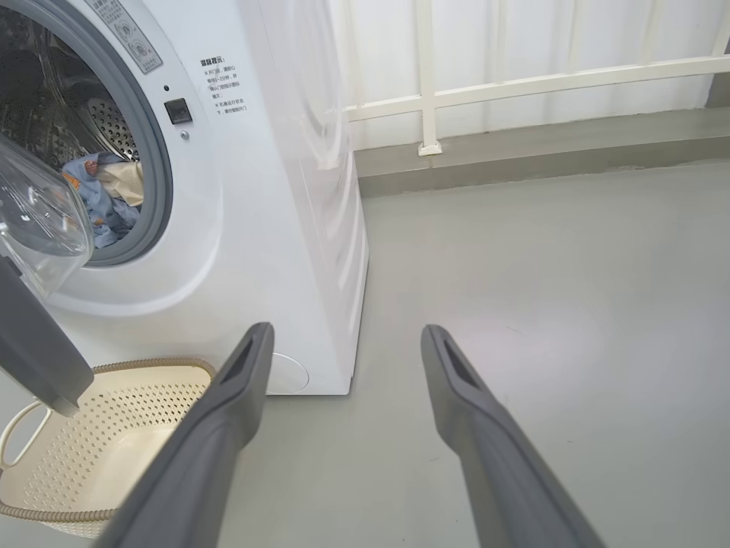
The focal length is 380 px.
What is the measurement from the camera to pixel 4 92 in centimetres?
45.3

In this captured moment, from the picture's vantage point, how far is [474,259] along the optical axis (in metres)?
0.80

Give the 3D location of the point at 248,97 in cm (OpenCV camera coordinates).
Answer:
(-10.0, -15.2, 30.7)

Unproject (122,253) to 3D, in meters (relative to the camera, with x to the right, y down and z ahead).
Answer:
(-0.308, -0.026, 0.444)

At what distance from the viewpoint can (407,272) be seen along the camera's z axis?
2.624 feet

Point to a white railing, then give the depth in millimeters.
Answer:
(534, 75), 1025 millimeters

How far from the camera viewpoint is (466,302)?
0.70m

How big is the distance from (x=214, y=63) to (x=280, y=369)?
0.39 metres

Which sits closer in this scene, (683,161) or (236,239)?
(236,239)

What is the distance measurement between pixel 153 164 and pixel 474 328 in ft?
1.75

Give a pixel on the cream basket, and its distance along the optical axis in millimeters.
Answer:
(101, 449), 548 millimeters

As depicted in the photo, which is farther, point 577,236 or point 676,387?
point 577,236

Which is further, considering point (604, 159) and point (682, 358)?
point (604, 159)

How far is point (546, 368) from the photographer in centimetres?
55.9

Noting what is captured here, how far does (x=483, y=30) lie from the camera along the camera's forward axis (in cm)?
96.1

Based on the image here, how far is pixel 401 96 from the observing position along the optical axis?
1.05 meters

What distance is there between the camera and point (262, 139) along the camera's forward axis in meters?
0.33

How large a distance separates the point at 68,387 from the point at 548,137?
122.3 cm

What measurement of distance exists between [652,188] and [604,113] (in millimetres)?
346
